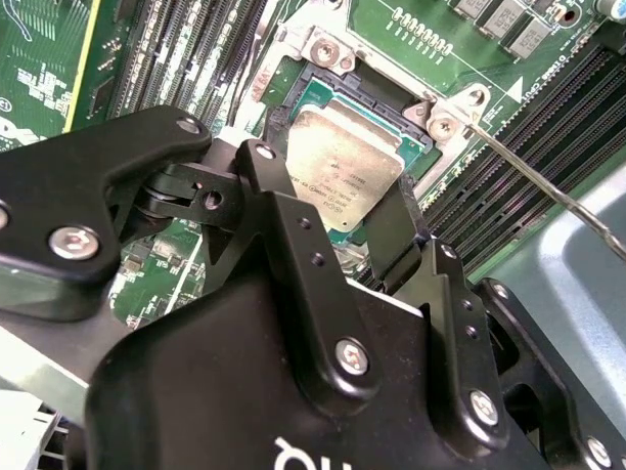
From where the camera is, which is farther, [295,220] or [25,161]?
[295,220]

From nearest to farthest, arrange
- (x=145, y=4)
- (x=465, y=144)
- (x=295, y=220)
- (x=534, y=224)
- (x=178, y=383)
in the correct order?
(x=178, y=383) < (x=295, y=220) < (x=145, y=4) < (x=465, y=144) < (x=534, y=224)

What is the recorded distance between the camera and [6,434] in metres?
0.208

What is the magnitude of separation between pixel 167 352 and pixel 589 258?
0.153 meters

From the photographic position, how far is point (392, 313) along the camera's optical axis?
0.305 feet

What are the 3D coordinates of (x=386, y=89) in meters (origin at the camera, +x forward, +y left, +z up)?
(0.131, -0.024, 0.047)

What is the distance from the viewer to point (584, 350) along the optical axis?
0.435 feet

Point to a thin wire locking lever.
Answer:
(554, 189)

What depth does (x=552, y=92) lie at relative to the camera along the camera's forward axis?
129 mm

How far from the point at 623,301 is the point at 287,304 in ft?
0.397

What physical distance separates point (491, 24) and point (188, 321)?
112 mm

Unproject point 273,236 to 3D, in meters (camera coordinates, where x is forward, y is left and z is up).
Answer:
(0.086, 0.008, 0.000)

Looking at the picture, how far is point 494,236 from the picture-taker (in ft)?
0.548

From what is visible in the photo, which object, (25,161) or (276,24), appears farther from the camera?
(276,24)

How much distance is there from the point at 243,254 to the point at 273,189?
0.058 feet

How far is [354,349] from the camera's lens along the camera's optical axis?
69 millimetres

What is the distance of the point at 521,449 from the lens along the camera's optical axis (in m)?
0.079

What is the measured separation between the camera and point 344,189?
0.484 feet
